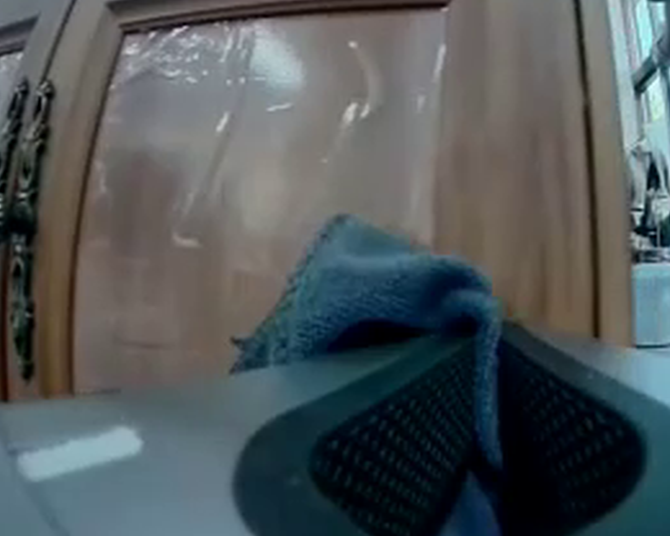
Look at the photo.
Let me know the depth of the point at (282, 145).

154 millimeters

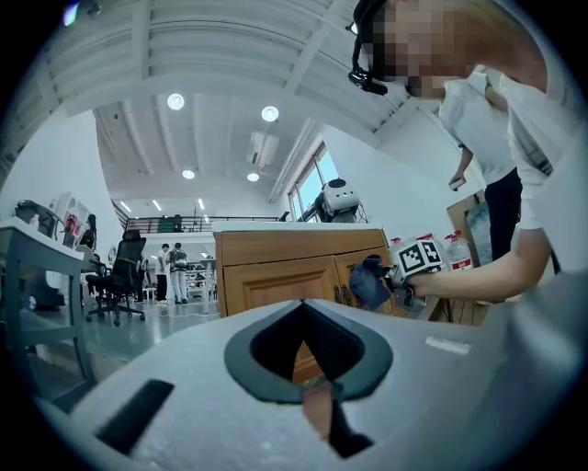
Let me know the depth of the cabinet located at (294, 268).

314 millimeters

